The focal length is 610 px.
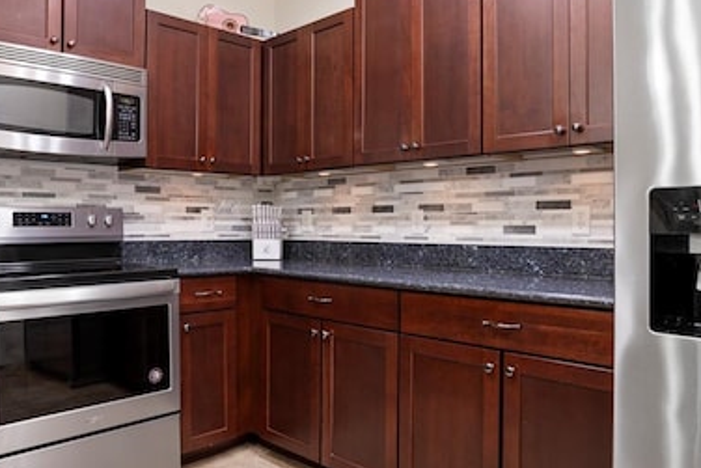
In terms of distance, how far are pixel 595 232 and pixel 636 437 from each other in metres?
1.04

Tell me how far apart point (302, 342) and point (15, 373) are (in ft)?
3.79

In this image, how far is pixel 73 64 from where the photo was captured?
2.59 metres

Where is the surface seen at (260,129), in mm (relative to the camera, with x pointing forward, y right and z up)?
(3356, -503, 578)

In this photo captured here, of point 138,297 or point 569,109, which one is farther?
point 138,297

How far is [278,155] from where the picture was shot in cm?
328

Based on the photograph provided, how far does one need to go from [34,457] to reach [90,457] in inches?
8.6

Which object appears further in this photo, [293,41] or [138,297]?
[293,41]

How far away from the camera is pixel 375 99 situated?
2.76 m

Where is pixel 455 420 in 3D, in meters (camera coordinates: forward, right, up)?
(2.19, 0.37, -0.66)

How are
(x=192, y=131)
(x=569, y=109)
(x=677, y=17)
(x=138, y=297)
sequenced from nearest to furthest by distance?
(x=677, y=17) < (x=569, y=109) < (x=138, y=297) < (x=192, y=131)

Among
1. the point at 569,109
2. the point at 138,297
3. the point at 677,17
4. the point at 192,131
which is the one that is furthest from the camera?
the point at 192,131

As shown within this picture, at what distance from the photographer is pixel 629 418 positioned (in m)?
1.56

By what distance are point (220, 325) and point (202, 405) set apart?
377 mm

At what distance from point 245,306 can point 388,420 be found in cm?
97

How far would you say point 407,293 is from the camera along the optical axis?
232 cm

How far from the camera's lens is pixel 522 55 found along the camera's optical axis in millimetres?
2262

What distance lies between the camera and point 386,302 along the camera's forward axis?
7.86 feet

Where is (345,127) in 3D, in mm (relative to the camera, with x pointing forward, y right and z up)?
(2904, -25, 507)

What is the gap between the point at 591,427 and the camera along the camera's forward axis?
72.7 inches

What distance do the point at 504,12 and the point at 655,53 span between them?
0.92 meters

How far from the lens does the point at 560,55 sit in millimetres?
2168
